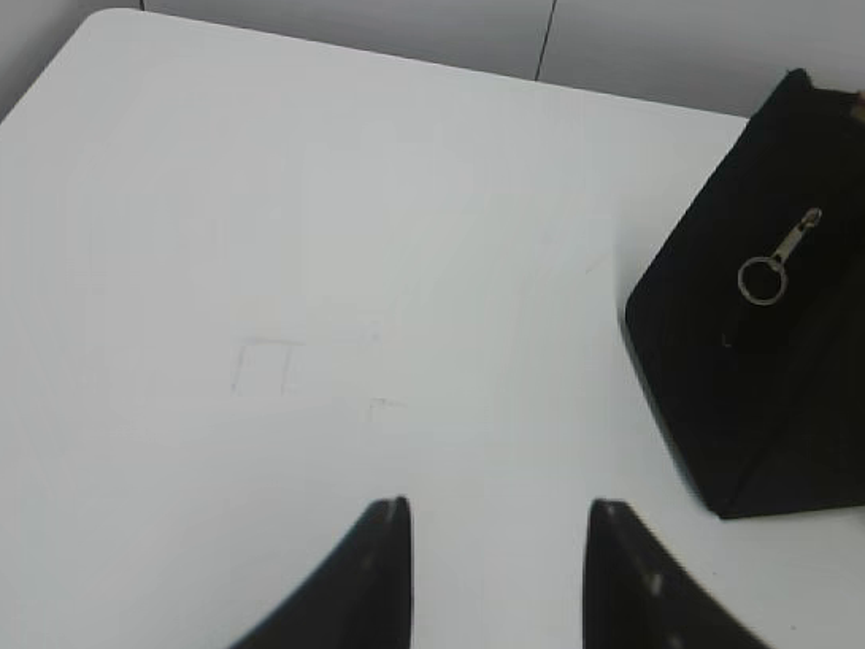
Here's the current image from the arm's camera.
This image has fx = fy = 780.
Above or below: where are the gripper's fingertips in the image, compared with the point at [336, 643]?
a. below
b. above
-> b.
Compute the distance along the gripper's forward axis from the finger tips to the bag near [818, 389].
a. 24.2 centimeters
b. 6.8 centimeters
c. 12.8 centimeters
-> a.
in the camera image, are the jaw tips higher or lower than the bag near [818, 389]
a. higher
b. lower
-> b.
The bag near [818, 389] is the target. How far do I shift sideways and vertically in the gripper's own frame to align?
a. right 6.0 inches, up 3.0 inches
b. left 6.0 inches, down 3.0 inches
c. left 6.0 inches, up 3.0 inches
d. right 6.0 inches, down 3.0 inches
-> d.
